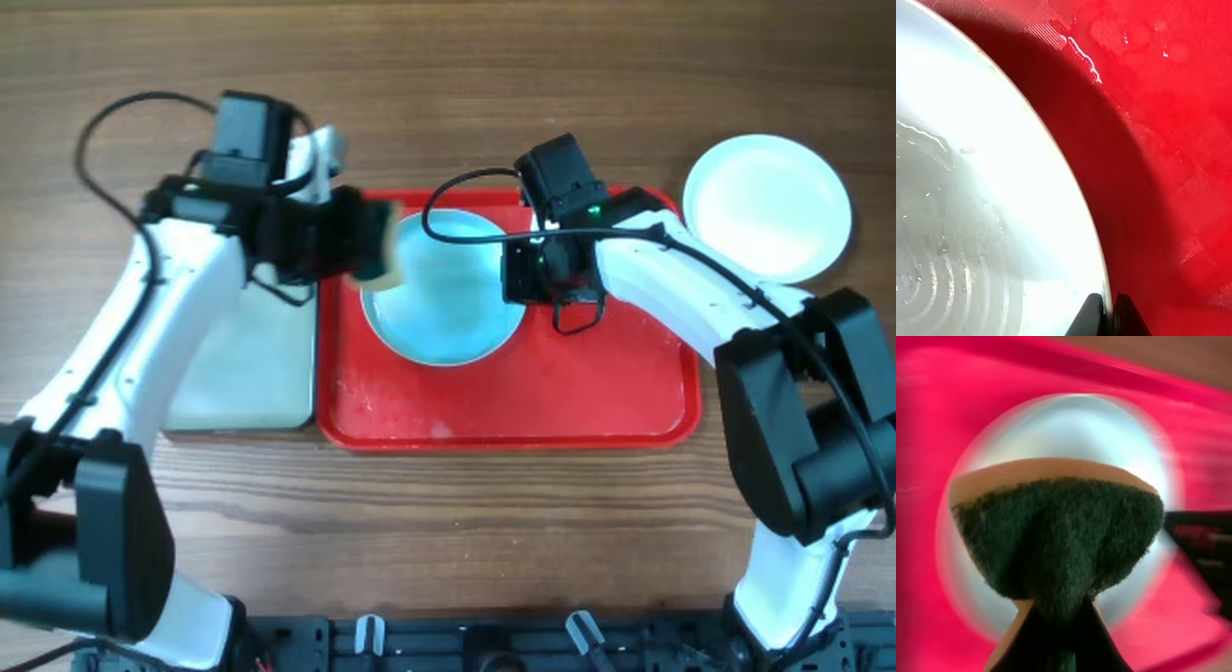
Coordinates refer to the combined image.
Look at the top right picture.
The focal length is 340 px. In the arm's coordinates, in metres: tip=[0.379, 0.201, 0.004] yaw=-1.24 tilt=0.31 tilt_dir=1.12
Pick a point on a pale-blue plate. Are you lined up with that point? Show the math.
Pale-blue plate: pixel (915, 228)
Spot straight below the gripper: (1115, 291)
Offset right in the picture ≈ -0.068 m
Offset up in the picture ≈ 0.016 m
Picture right, in the arm's axes = (cos(yaw), sin(yaw)) = (cos(-1.24), sin(-1.24)) = (0.325, -0.946)
Picture up, in the arm's axes = (-sin(yaw), cos(yaw)) = (0.946, 0.325)
Move = offset right × picture right + offset up × picture up = -0.068 × (0.325, -0.946) + 0.016 × (0.946, 0.325) = (-0.007, 0.070) m
Goal = tip + move = (0.379, 0.201) + (-0.007, 0.070) = (0.372, 0.271) m
Distance to move = √((-0.007)² + 0.070²) = 0.070 m
Lined up (within 0.02 m)? 0.070 ≥ 0.02, so no
